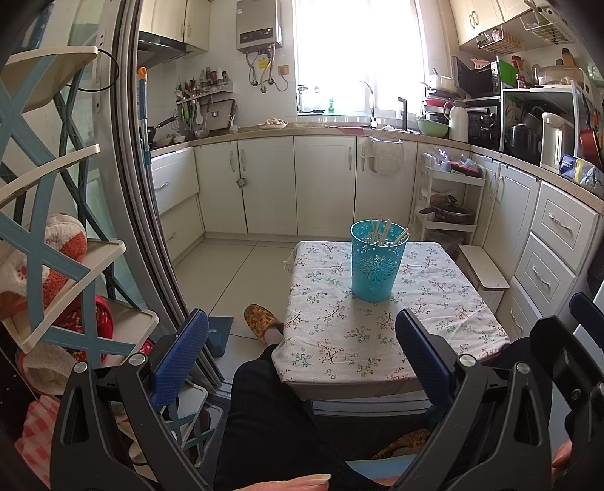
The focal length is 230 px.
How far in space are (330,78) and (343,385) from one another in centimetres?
196.3

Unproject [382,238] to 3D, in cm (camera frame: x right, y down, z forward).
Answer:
(19.1, -1.6, 52.1)

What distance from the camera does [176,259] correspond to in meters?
1.412

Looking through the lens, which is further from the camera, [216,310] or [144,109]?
[216,310]

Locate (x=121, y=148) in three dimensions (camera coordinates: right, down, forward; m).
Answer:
(-0.336, -0.181, 0.312)

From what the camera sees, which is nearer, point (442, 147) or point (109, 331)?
point (109, 331)

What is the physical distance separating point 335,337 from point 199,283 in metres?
1.065

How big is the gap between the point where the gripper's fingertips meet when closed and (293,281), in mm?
465

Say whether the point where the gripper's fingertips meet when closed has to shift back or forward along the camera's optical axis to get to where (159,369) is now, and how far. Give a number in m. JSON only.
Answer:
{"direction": "back", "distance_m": 0.068}

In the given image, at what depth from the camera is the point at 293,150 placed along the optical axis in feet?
4.280

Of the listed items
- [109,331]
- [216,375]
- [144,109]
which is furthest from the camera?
[216,375]

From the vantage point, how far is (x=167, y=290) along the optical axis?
0.475 meters

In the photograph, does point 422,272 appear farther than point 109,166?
Yes

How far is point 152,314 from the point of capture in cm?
37.2

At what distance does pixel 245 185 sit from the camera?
1.465 m

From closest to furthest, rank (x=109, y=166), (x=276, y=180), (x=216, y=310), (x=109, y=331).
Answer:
(x=109, y=331) → (x=109, y=166) → (x=216, y=310) → (x=276, y=180)

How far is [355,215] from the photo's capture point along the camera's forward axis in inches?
56.29

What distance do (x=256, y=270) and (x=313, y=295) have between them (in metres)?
0.878

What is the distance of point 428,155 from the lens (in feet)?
3.334

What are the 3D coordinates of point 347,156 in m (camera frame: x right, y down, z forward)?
(0.273, -0.514, 1.264)

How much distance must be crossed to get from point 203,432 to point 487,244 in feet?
4.928

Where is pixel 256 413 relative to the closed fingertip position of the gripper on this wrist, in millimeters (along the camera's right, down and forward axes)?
(-71, 235, 167)

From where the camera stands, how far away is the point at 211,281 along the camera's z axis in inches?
50.67

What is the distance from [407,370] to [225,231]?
1569mm

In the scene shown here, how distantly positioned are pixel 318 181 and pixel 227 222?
72.5 cm

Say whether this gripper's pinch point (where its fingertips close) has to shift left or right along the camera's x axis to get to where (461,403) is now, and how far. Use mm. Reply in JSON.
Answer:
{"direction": "right", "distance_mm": 49}

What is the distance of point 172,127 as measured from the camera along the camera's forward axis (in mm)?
1655
